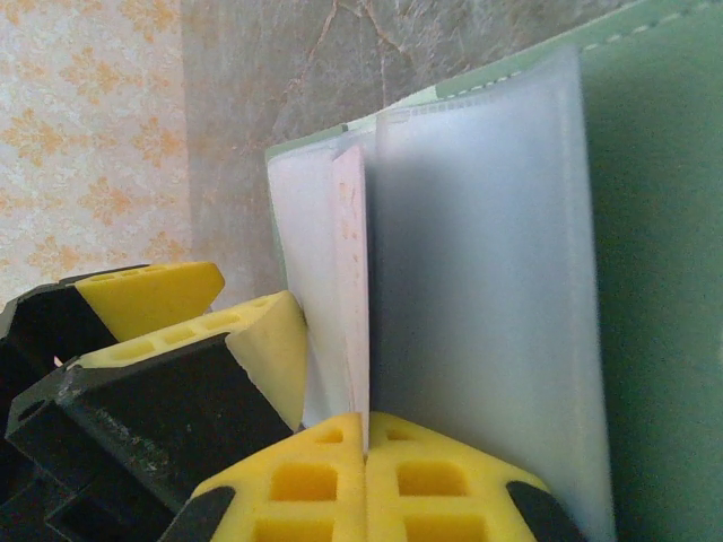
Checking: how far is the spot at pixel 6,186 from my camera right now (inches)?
~19.2 in
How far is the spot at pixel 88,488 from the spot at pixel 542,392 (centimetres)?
~10.0 cm
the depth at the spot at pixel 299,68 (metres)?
~0.159 m
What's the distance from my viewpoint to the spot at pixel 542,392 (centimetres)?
~6.3 cm
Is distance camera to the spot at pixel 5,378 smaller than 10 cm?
No
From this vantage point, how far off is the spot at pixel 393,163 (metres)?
~0.089 m
